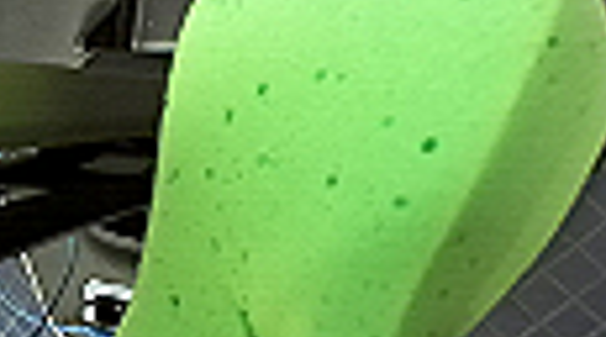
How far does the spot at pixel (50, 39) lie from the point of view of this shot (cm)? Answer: The camera is 45.5 centimetres from the spot at pixel (50, 39).
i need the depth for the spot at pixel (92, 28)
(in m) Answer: The spot at pixel (92, 28) sits about 0.421 metres away.
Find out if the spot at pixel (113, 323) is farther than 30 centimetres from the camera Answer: yes
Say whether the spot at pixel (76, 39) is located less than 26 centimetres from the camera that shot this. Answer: no
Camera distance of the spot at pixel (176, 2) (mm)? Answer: The spot at pixel (176, 2) sits about 461 millimetres away.
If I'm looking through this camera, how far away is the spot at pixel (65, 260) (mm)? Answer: 451 millimetres.
